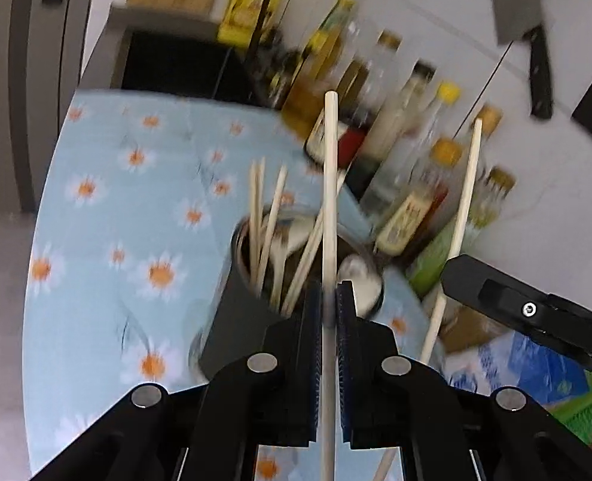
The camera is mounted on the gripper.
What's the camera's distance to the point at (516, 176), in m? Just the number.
0.407
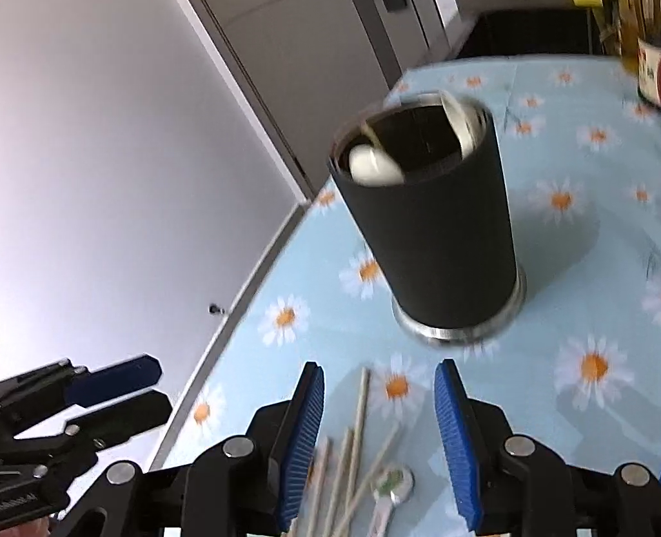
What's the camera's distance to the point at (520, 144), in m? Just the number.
0.427
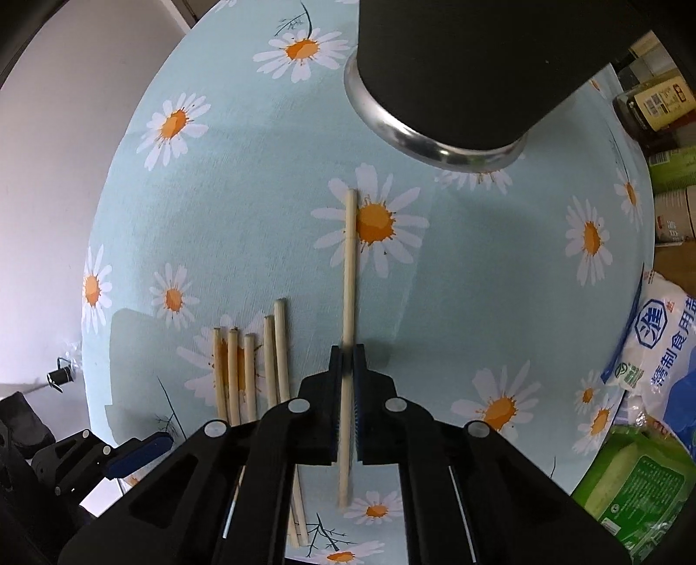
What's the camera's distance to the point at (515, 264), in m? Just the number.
0.128
